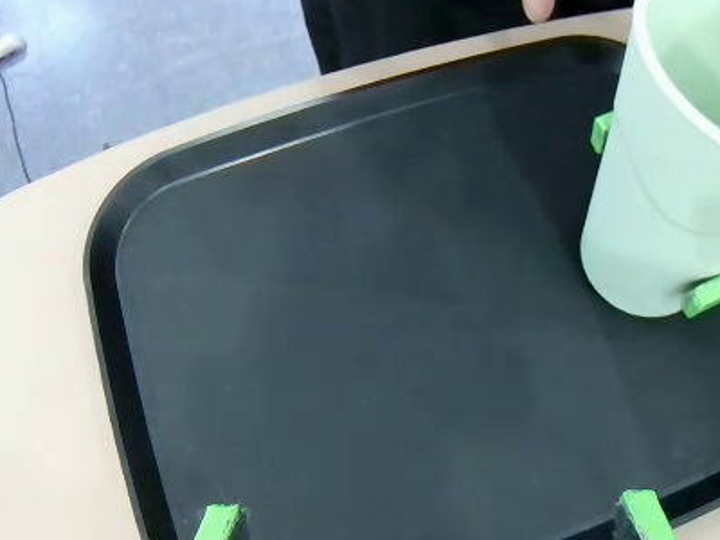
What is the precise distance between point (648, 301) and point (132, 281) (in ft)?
0.855

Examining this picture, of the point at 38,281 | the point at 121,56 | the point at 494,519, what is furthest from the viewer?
the point at 121,56

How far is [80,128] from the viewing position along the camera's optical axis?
4.714 feet

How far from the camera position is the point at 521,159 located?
339mm

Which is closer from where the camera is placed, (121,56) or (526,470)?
(526,470)

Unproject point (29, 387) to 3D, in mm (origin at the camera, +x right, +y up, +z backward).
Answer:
(-183, -60, -324)

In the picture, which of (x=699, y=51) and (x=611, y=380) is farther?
(x=611, y=380)

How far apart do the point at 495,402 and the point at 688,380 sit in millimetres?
99

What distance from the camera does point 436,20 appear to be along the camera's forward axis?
46.2 cm

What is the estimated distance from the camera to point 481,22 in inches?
17.81

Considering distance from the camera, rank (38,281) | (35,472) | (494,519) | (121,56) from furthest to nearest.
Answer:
(121,56) → (38,281) → (35,472) → (494,519)

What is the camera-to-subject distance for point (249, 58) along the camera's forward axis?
1.445 metres

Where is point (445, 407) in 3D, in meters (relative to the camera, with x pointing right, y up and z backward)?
(0.040, -0.064, -0.298)

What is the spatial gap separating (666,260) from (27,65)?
1.719 metres

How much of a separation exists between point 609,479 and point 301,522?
0.480 feet

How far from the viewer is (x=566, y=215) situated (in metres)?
0.325

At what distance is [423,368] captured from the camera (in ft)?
1.001

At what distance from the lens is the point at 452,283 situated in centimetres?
31.8

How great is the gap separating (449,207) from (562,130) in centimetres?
8.0

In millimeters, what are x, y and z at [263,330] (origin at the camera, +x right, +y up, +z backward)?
(-48, -29, -319)

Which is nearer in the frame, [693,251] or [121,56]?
[693,251]

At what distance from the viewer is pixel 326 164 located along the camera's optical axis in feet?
1.138

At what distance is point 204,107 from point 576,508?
131.3 centimetres
